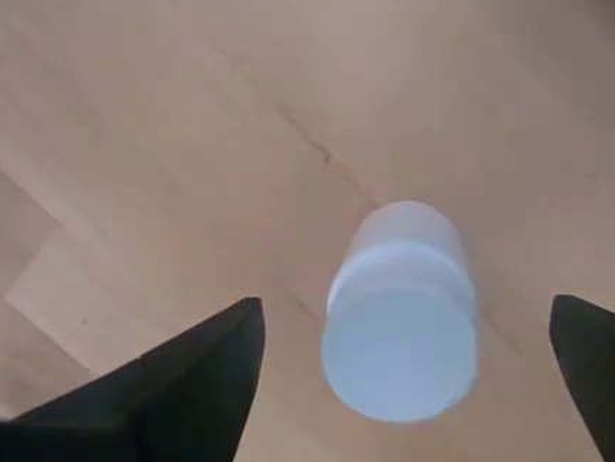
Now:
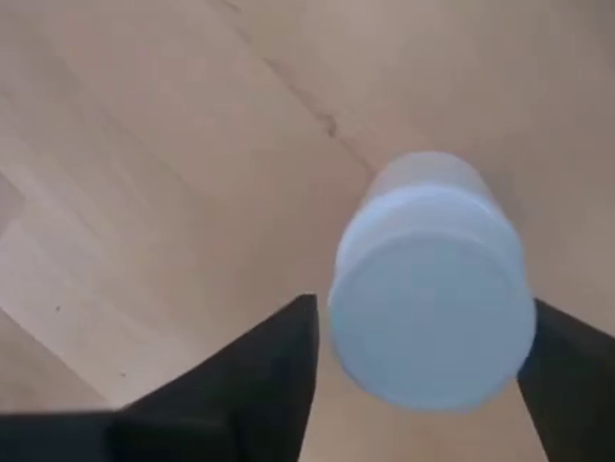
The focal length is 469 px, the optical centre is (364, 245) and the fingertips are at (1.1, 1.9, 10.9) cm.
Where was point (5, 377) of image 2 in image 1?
[34, 386]
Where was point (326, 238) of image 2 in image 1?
[324, 255]
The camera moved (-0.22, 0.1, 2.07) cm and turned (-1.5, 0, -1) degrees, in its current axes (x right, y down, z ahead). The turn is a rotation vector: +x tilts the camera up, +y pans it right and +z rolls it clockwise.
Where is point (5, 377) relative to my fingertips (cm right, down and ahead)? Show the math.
Match in image 1: (34, 386)
Lens distortion: small
Without the rotation = (34, 386) rotated by (1.5, 0, 1) degrees = (34, 367)
Parallax in x = 34 - 5 = 29 px
Pixels from centre = 34 - 364 = -330 px
Depth = (focal length * move right - pixels from centre * move ahead) / parallax = (469 * (-0.22) - (-330) * 2.07) / 29 = (-103.18 - (-683.1)) / 29 = 579.92 / 29 = 20.0 cm
Right of the camera ≈ -15.6 cm
Down from the camera ≈ 5.7 cm
Offset = (right, down, depth) - fingertips = (-15.6, 5.7, 20.0) - (1.1, 1.9, 10.9) = (-16.7, 3.8, 9.1) cm
Is that point where the fingertips would close? no
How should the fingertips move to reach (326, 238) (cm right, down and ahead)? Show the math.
Match in image 1: (324, 255)
Lens distortion: small
Without the rotation = (324, 255) rotated by (1.5, 0, 1) degrees = (324, 242)
Parallax in y = 242 - 238 = 4 px, too small to triangulate
Depth ≈ 15.9 cm
Right of the camera = (x - centre x) * depth / focal length = (326 - 364) * 15.9 / 469 = -1.3 cm
Down from the camera = (y - centre y) * depth / focal length = (238 - 245) * 15.9 / 469 = -0.2 cm
Offset = (right, down, depth) - fingertips = (-1.3, -0.2, 15.9) - (1.1, 1.9, 10.9) = (-2.4, -2.1, 5.0) cm
Is that point where the fingertips would close? no
